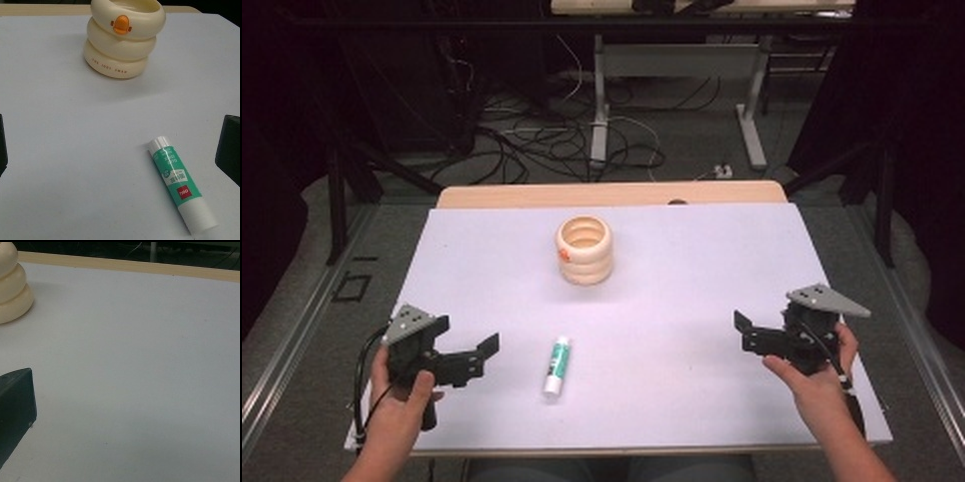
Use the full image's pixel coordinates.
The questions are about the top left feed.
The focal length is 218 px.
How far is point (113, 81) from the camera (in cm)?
32.3
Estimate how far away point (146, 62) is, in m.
0.334
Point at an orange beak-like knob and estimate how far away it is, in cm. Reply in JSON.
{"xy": [121, 24], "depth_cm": 25.9}
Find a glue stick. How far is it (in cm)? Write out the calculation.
Position in the image: (182, 184)
Endpoints: (168, 190), (192, 178)
Span in pixels = √((192 - 168)² + (190 - 178)²) = 27 px
Real span ≈ 2.6 cm
Depth = focal length × real span / span in pixels = 218 × 2.6 / 27 = 21.0 cm
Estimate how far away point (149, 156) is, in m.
0.247
